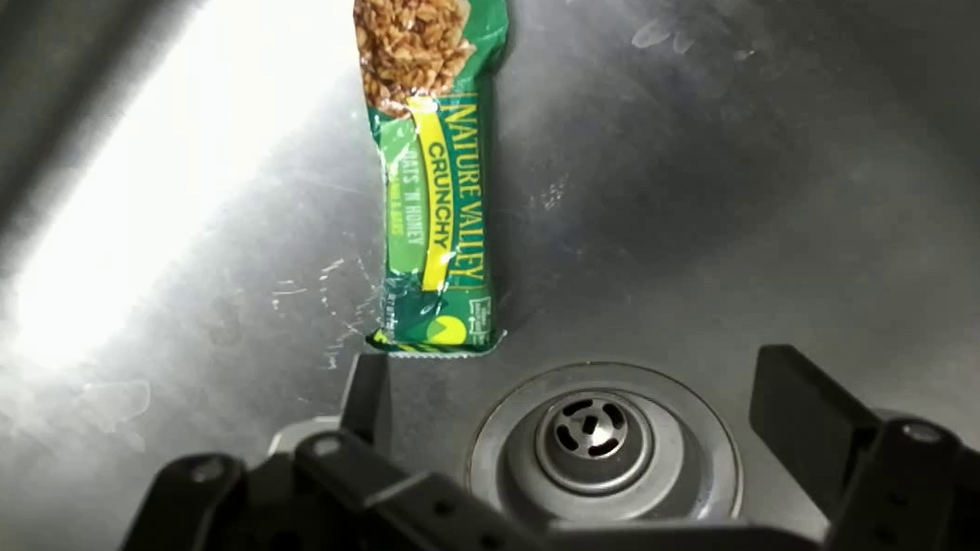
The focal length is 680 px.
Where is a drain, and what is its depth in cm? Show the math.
Position in the image: (605, 447)
Edge pixels: (473, 448), (729, 436)
Apparent span = sqrt((729 - 473)**2 + (448 - 436)**2) = 256 px
True span ~ 10.8 cm
Distance = focal length * true span / apparent span = 680 * 10.8 / 256 = 28.7 cm
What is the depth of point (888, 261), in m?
0.250
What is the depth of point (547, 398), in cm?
28.8
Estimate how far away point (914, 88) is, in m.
0.230
